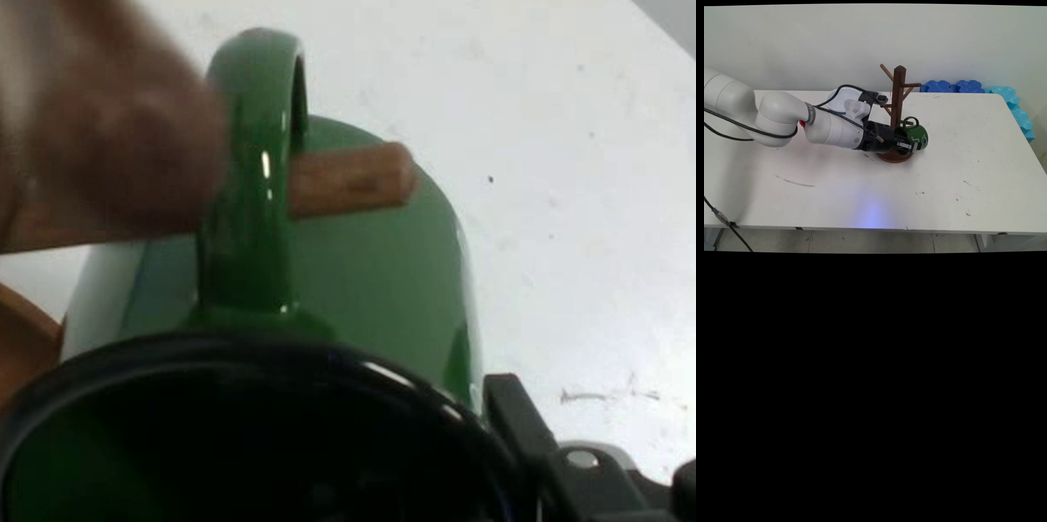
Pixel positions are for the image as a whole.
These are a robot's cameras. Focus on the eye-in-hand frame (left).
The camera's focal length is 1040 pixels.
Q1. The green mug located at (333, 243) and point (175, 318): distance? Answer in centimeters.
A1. Approximately 3.0 cm.

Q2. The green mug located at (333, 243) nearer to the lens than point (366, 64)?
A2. Yes.

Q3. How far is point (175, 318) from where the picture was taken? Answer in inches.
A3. Approximately 5.8 in.

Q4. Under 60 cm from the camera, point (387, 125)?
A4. Yes.

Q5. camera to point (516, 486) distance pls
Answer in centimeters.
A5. Approximately 15.1 cm.

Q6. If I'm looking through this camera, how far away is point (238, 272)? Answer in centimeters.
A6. Approximately 14.7 cm.

